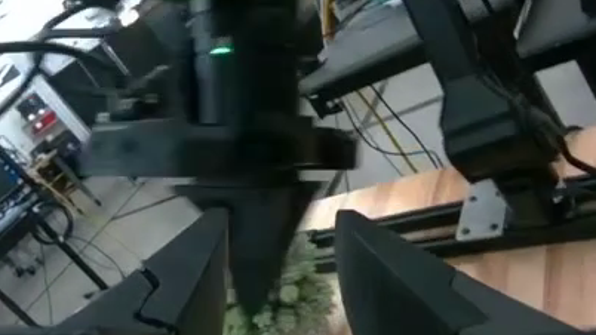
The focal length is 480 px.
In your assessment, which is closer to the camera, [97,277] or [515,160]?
[515,160]

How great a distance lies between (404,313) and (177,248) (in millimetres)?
38

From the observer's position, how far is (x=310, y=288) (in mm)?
534

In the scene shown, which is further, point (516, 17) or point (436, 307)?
point (516, 17)

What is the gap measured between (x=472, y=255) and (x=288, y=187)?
1.269 feet

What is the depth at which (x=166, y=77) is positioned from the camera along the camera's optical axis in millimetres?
245

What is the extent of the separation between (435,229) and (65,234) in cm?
289.3

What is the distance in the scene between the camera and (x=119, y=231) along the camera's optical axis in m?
4.41

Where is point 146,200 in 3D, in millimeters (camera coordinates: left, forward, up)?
(1533, 4694, -337)

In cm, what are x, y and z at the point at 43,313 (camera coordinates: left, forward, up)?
(184.5, 331.4, -106.4)

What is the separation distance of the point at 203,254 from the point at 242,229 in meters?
0.16

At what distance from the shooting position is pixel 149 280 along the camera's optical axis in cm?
6.9

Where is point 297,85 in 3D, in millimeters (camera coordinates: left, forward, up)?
(1, 240, 41)

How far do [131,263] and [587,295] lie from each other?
3.60 meters

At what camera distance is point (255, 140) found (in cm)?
21.3

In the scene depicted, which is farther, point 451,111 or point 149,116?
point 451,111

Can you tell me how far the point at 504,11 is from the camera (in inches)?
28.92

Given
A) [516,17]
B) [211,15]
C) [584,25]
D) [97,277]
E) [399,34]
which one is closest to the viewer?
[211,15]

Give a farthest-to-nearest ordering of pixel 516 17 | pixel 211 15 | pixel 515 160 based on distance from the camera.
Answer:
pixel 516 17 → pixel 515 160 → pixel 211 15

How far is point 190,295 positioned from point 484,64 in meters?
0.45

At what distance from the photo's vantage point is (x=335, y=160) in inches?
10.89

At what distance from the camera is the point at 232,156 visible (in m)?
0.19

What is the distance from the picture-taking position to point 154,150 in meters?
0.17
